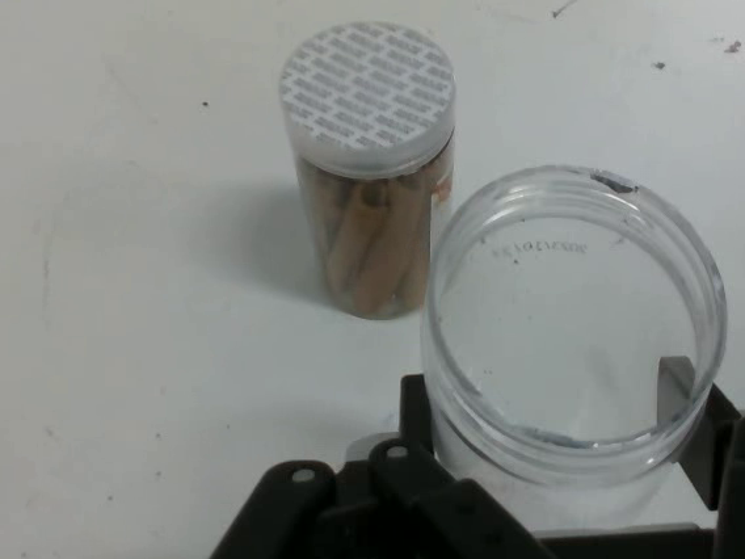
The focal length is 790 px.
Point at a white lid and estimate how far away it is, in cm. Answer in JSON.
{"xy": [365, 85], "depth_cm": 28.6}
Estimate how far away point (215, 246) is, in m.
0.397
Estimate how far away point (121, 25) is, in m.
0.477
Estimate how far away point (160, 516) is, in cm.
32.9
